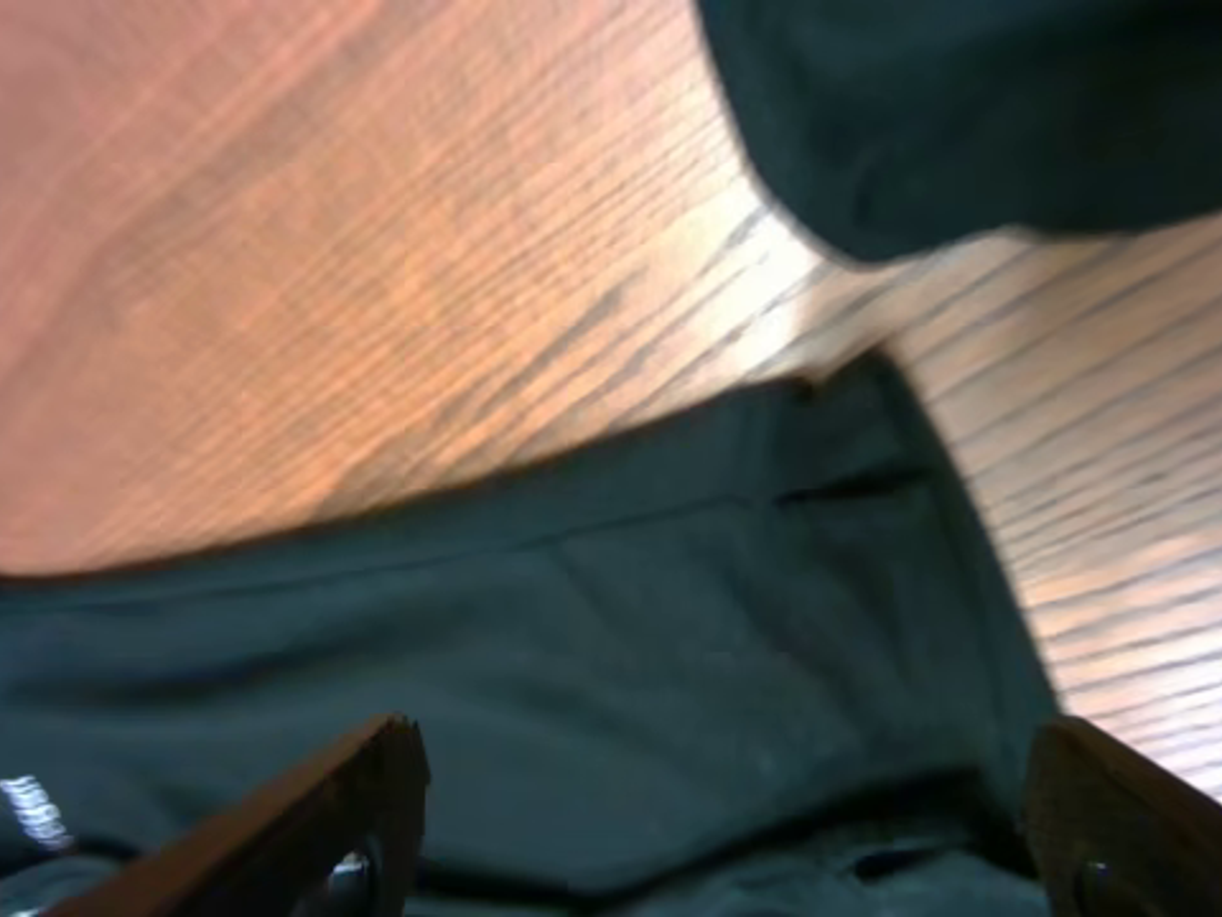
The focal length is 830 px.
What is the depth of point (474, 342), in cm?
23.3
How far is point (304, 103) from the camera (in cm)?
22.1
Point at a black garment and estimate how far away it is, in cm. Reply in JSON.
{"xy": [688, 627], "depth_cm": 24.6}
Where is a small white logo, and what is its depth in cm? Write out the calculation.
Position in the image: (36, 813)
Endpoints: (16, 781), (59, 847)
Size in pixels = sqrt((59 - 16)^2 + (847 - 781)^2) = 79 px
Physical size: about 3.8 cm
Depth = focal length * physical size / size in pixels = 830 * 3.8 / 79 = 39.9 cm
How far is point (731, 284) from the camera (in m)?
0.206
